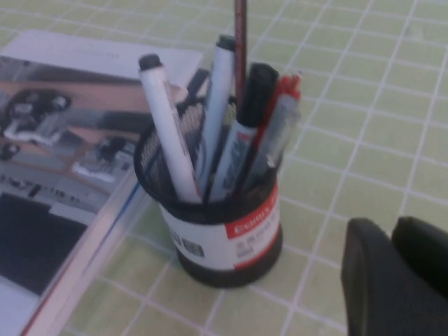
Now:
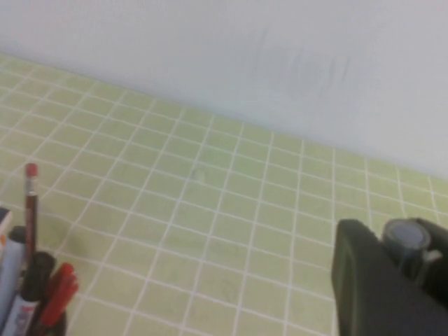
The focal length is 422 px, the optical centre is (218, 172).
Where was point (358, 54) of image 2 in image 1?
out of view
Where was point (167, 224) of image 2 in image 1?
[379, 85]
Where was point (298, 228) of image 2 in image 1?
out of view
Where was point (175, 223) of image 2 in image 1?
[388, 84]
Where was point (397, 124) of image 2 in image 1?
out of view
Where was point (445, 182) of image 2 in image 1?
out of view
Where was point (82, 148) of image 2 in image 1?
[275, 17]
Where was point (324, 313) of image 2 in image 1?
out of view
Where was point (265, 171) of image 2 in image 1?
out of view
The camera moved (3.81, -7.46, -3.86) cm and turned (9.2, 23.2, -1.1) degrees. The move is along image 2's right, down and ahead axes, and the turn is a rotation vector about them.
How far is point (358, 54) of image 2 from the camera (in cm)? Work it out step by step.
Same point in image 1: out of view, so can't triangulate
Depth by eye ≈ 59.0 cm
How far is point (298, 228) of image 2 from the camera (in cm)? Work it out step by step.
Same point in image 1: out of view, so can't triangulate
Depth by eye ≈ 53.0 cm
